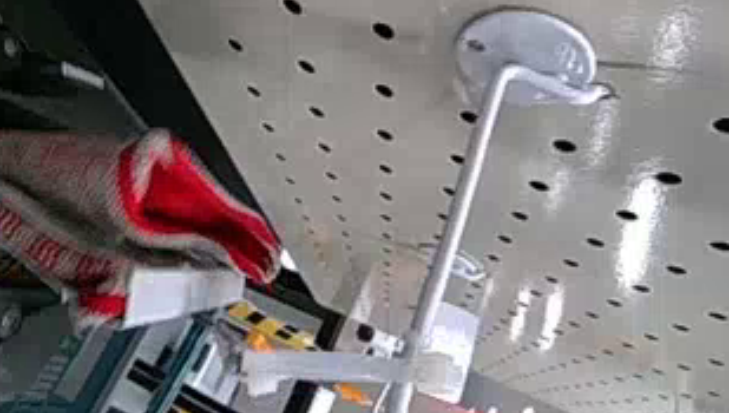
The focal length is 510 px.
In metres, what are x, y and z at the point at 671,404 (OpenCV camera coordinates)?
(0.218, 0.142, 0.393)

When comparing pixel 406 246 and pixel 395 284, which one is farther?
pixel 395 284

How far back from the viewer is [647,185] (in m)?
0.161

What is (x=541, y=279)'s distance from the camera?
26.9 centimetres

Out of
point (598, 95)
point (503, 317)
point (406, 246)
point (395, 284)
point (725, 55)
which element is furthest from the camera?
point (395, 284)

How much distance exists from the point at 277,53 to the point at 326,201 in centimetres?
13.1

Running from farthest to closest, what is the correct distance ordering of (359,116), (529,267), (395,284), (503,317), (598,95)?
(395,284)
(503,317)
(529,267)
(359,116)
(598,95)

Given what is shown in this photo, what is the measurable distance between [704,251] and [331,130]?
0.138m

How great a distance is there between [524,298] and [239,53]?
215mm

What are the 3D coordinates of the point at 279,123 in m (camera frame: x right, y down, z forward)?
(-0.038, -0.037, 0.225)

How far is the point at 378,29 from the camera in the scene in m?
0.145

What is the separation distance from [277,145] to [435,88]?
11.2cm

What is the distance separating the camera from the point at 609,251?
21.0 cm

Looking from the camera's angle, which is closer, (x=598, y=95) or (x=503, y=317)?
(x=598, y=95)

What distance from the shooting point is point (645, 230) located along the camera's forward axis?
7.27 inches

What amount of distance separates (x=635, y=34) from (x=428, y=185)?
11.6 centimetres

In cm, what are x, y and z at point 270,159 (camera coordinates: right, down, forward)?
(-5.1, -2.5, 27.1)

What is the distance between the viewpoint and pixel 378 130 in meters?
0.196

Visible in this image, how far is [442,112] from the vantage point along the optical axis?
0.549 ft

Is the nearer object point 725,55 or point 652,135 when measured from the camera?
point 725,55

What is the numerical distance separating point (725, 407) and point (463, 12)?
13.26 inches

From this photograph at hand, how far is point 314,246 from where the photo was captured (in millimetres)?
406

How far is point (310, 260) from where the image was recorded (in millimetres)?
466
